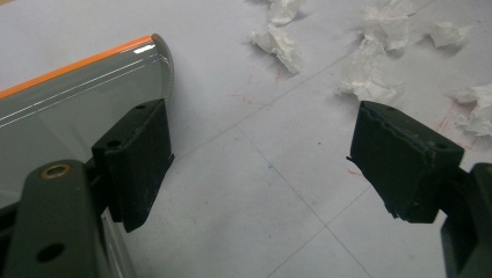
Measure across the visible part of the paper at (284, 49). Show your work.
True span ~ 4.4 cm
Edge pixels: (262, 32), (302, 63)
Span in pixels = sqrt((302 - 262)**2 + (63 - 32)**2) = 51 px
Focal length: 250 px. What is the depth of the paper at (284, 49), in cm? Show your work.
Distance = focal length * true span / span in pixels = 250 * 4.4 / 51 = 21.6 cm
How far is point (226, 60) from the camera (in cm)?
22.4
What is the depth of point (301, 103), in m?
0.197
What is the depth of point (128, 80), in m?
0.214
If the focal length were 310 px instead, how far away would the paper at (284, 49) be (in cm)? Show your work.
Distance = focal length * true span / span in pixels = 310 * 4.4 / 51 = 26.7 cm
